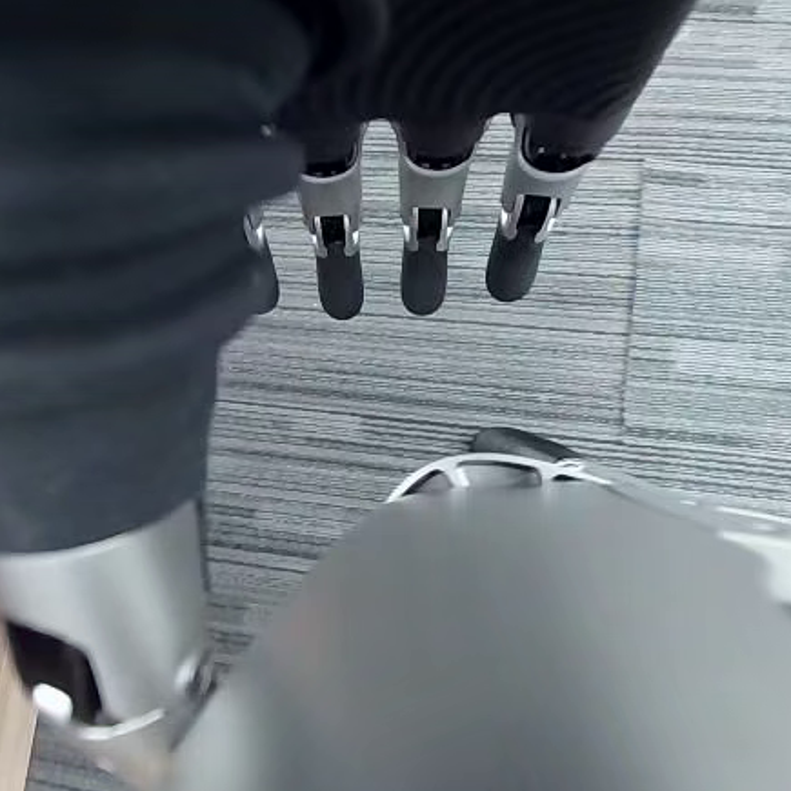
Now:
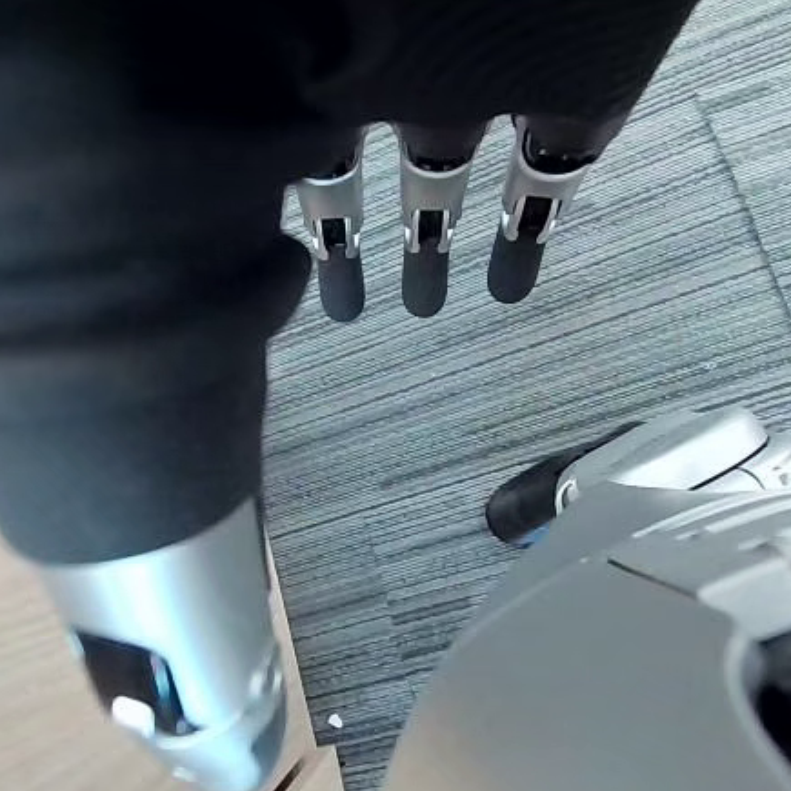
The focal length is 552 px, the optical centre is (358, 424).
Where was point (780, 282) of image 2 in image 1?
[631, 353]
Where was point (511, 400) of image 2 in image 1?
[369, 358]
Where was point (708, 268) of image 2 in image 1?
[580, 315]
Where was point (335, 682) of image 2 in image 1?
hidden
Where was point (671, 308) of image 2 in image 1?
[536, 336]
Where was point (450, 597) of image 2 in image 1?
[239, 506]
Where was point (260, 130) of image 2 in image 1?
on the gripper
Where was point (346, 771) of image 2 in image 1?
hidden
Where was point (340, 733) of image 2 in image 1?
hidden
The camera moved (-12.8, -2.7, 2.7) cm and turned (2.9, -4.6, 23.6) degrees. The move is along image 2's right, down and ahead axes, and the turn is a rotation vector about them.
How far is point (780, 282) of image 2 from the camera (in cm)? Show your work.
In image 1: (631, 353)
Lens distortion: small
With the camera's turn undone = (631, 353) rotated by (-2.9, 4.6, -23.6) degrees = (636, 263)
Shift in x = 636 − 780 = -144 px
Pixels from centre = 636 − 358 = 278 px
Depth = (focal length × move right − pixels from centre × move ahead) / shift = (552 × (-12.8) − 278 × 2.7) / (-144) = (-7065.6 − 750.6) / (-144) = -7816.2 / (-144) = 54.3 cm
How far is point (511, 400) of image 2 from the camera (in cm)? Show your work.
In image 1: (369, 358)
Lens distortion: small
With the camera's turn undone = (369, 358) rotated by (-2.9, 4.6, -23.6) degrees = (390, 377)
Shift in x = 390 − 511 = -121 px
Pixels from centre = 390 − 358 = 32 px
Depth = (focal length × move right − pixels from centre × move ahead) / shift = (552 × (-12.8) − 32 × 2.7) / (-121) = (-7065.6 − 86.4) / (-121) = -7152 / (-121) = 59.1 cm
